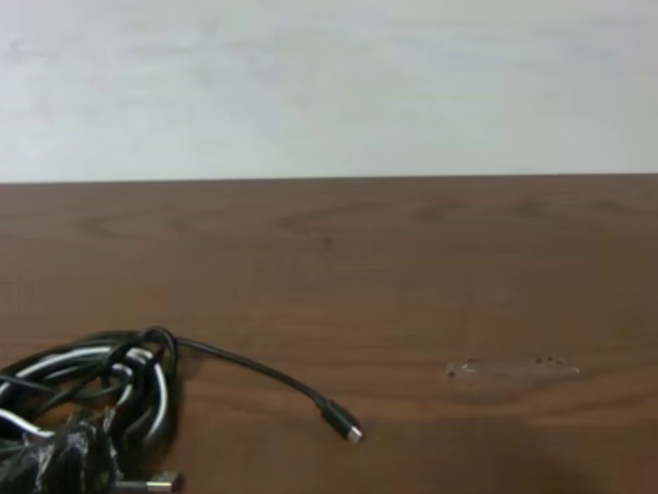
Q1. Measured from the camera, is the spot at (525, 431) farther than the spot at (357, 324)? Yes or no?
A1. No.

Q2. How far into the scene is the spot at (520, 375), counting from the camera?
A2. 0.330 metres.

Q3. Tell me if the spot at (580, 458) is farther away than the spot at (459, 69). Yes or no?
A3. No.

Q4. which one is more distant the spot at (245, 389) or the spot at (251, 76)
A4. The spot at (251, 76).

